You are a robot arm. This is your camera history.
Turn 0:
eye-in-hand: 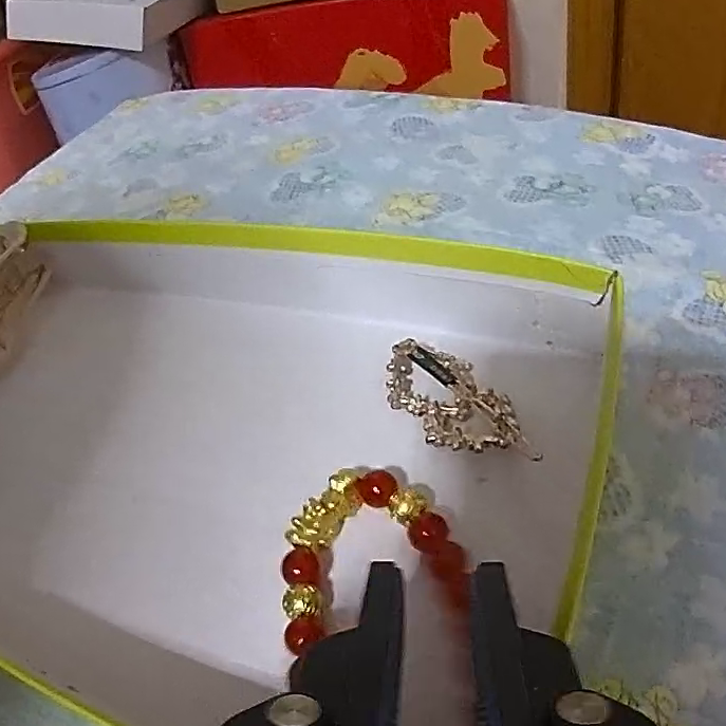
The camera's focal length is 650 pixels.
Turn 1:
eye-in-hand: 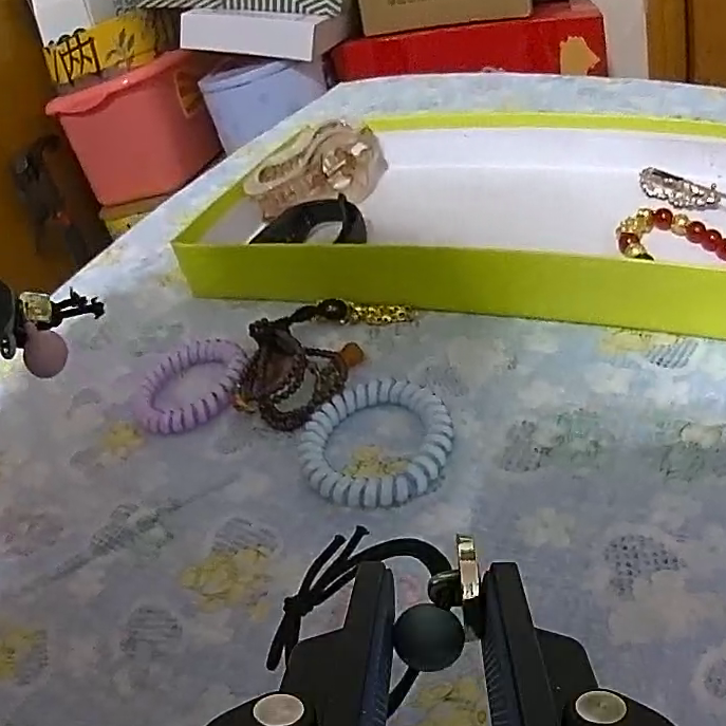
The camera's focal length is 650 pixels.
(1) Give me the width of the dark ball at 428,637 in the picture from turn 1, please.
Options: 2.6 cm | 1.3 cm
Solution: 1.3 cm
